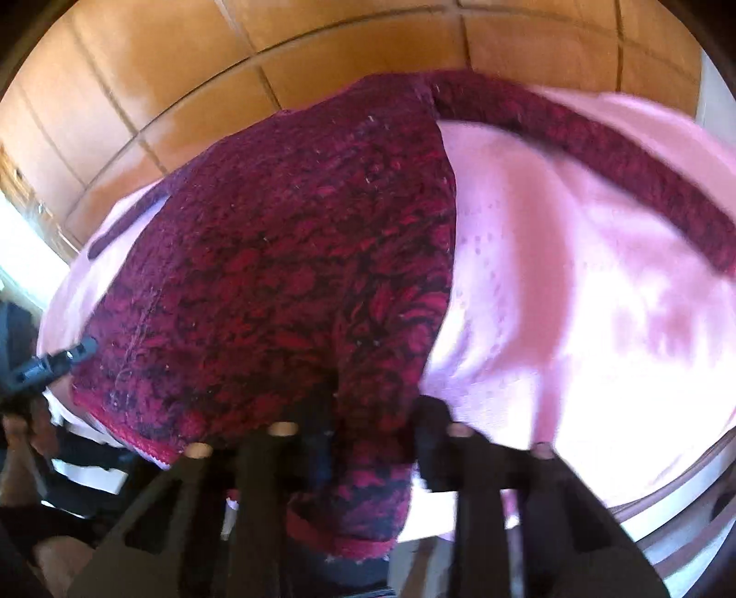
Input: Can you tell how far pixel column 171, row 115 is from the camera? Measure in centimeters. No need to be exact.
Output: about 43 centimeters
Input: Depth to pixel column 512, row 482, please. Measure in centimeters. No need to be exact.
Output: about 6 centimeters
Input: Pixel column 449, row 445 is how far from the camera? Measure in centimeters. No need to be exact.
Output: about 7 centimeters
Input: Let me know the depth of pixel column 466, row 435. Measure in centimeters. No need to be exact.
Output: about 8 centimeters
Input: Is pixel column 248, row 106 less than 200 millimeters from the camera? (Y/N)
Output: N
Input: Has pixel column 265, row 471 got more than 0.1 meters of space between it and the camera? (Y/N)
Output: N
